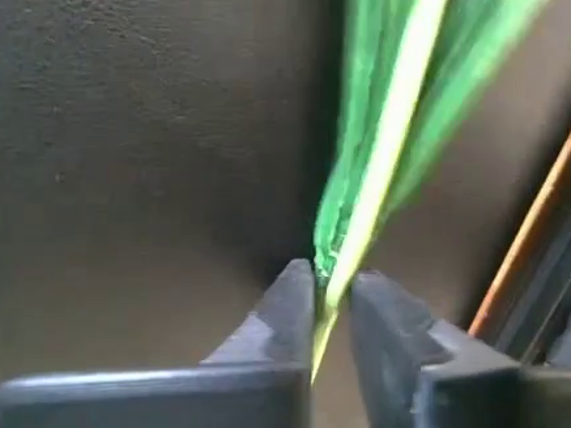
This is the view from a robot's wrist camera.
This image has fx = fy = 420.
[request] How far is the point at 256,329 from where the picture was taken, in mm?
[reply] 69 mm
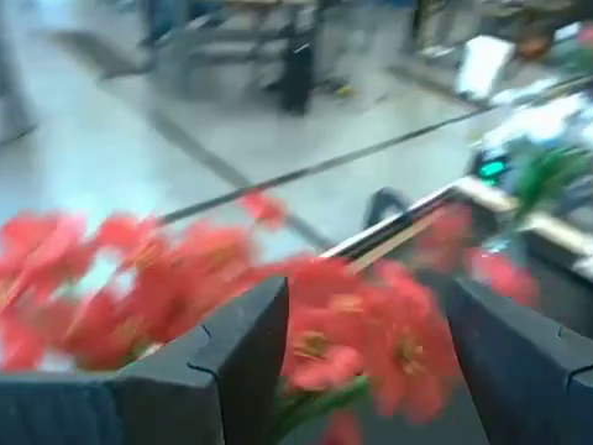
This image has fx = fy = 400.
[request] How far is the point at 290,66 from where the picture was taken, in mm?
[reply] 3641 mm
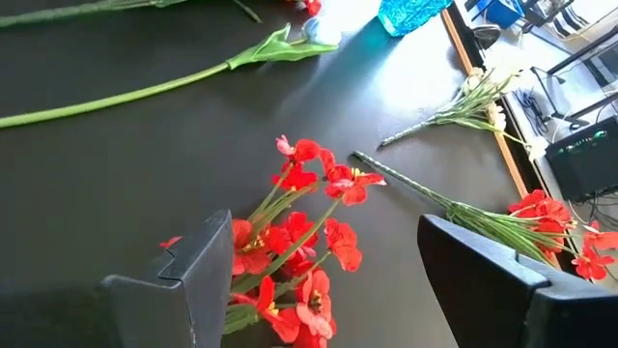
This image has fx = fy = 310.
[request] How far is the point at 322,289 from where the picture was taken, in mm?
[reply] 183 mm
